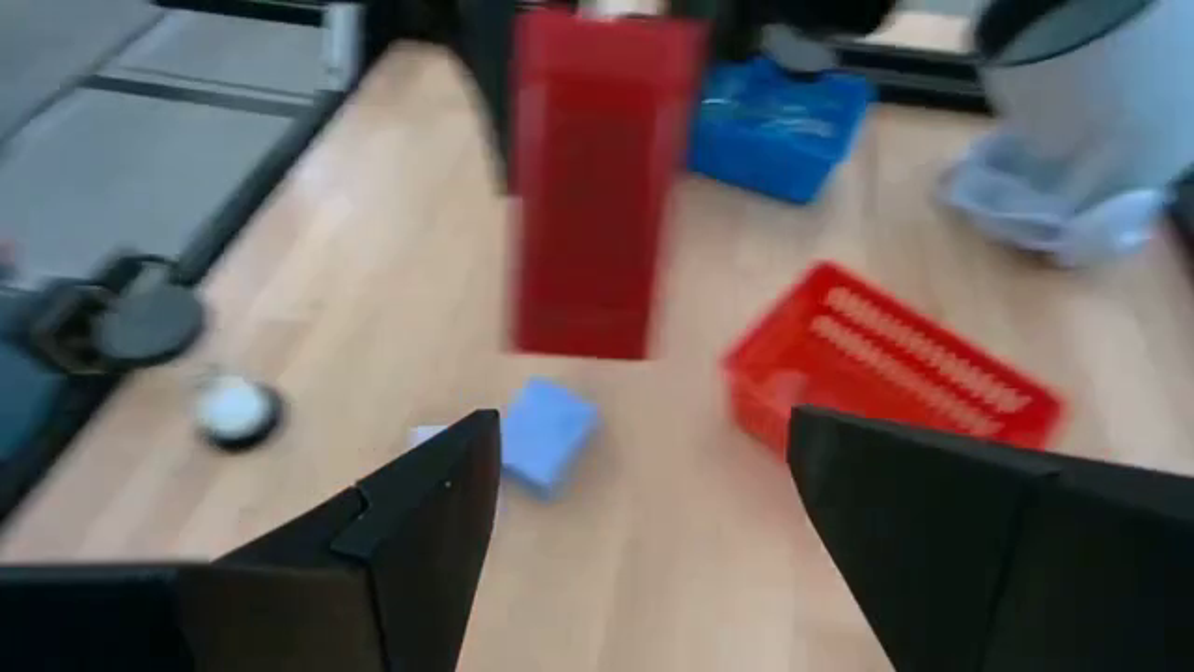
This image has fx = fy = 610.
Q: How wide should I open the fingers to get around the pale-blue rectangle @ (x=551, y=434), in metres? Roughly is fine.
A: approximately 0.05m
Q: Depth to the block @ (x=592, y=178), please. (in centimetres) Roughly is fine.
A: approximately 10cm
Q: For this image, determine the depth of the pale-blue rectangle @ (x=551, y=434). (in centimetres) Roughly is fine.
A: approximately 34cm
